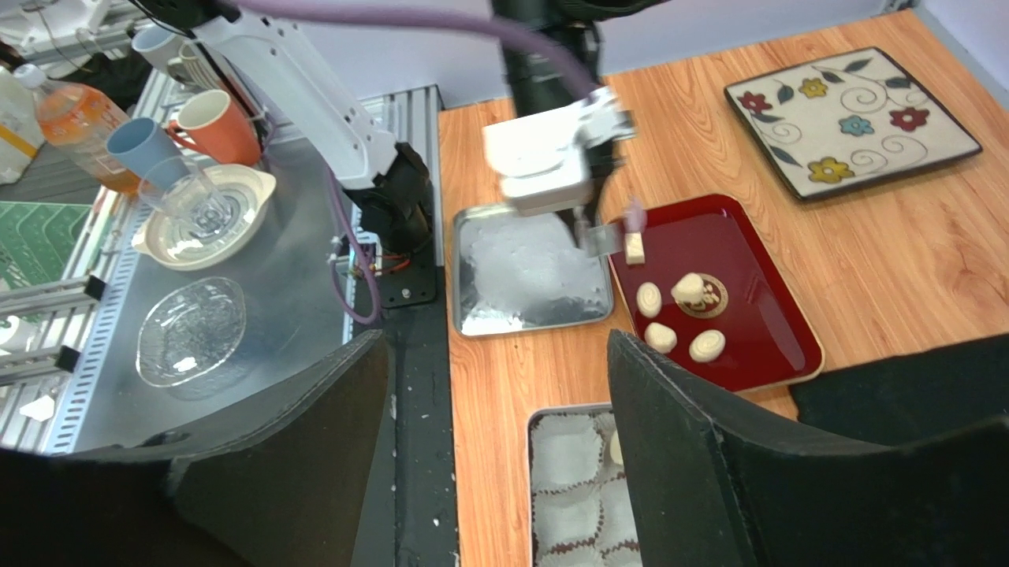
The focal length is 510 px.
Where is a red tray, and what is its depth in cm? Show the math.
Location: (698, 237)
Edge pixels: (653, 208), (757, 388)
Apparent size = √((757 − 653)² + (388 − 208)²) = 208 px
Actual size ≈ 23.6 cm
Depth = focal length × actual size / apparent size = 510 × 23.6 / 208 = 57.9 cm
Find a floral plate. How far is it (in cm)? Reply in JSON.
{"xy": [853, 128], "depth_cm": 62.1}
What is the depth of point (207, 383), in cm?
61.7
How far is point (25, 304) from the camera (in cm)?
72.0
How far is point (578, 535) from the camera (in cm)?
43.1
